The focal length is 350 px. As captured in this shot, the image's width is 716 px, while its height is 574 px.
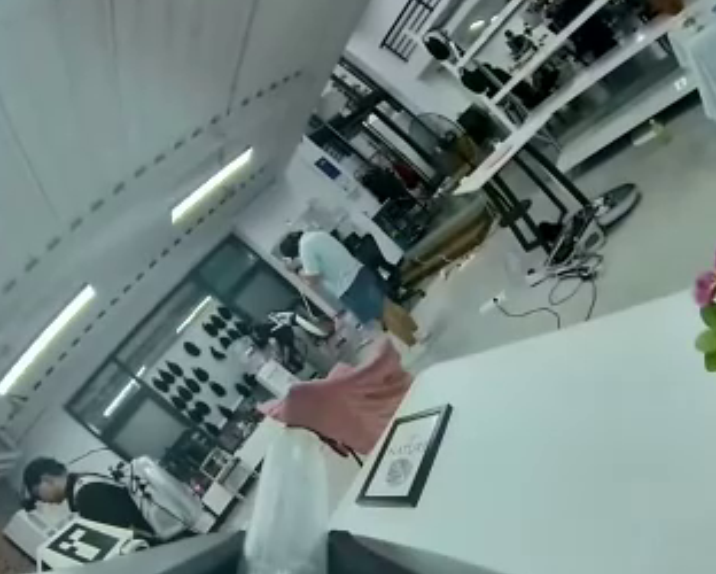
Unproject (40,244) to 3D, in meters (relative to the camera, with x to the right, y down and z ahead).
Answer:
(-2.414, -0.466, 2.067)

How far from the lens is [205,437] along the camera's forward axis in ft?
13.498

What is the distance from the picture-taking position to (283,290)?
5337 millimetres

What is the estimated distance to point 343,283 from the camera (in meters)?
2.857

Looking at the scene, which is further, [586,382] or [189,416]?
[189,416]

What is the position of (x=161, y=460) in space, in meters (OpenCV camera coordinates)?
(-2.612, 2.255, 3.743)

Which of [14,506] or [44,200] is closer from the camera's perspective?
[44,200]

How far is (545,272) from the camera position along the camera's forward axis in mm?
2332

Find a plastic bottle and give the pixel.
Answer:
[278, 471]

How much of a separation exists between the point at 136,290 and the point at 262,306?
73.80 inches

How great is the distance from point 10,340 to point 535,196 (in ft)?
17.933

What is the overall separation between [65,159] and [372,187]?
4881mm

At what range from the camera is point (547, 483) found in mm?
347

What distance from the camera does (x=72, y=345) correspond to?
138.08 inches

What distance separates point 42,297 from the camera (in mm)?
2400

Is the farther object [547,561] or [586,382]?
[586,382]

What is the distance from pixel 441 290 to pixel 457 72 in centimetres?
217.5

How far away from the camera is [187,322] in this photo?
458.2 cm
